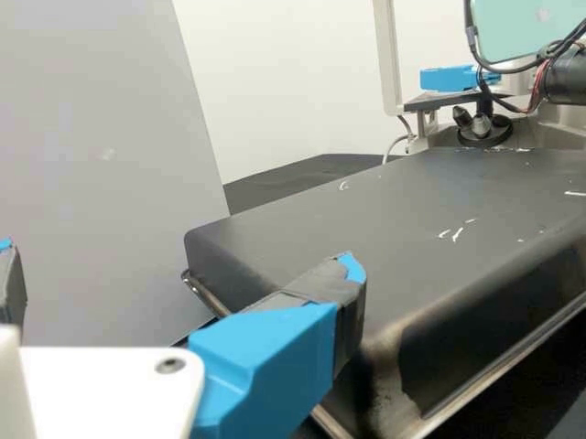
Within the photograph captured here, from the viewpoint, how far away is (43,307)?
1.041 feet

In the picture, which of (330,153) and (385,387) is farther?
(330,153)

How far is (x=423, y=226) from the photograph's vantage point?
269mm

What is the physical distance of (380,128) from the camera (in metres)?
1.048

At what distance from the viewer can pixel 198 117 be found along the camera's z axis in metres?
0.381

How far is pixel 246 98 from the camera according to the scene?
3.454ft

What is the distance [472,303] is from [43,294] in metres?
0.300

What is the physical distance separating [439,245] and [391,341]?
9.1cm

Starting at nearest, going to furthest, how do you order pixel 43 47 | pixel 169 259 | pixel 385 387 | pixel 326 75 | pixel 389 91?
pixel 385 387, pixel 43 47, pixel 169 259, pixel 389 91, pixel 326 75

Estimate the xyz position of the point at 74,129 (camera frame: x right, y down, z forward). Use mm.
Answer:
(-166, -71, 319)

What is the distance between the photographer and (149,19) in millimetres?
347

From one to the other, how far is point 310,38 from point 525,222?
977mm

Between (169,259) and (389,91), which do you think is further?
(389,91)

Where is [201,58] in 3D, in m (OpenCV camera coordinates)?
(-0.209, -0.384, 0.971)

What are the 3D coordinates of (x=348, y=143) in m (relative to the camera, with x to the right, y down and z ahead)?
(0.159, -0.215, 1.129)

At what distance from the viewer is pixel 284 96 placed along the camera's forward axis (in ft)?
3.659

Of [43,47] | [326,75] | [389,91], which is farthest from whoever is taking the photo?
[326,75]

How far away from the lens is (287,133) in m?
1.140

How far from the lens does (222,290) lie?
0.965 ft

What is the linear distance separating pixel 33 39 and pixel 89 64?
3.8 centimetres

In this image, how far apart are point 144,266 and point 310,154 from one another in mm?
886

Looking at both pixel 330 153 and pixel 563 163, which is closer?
pixel 563 163

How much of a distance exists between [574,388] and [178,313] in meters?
0.306
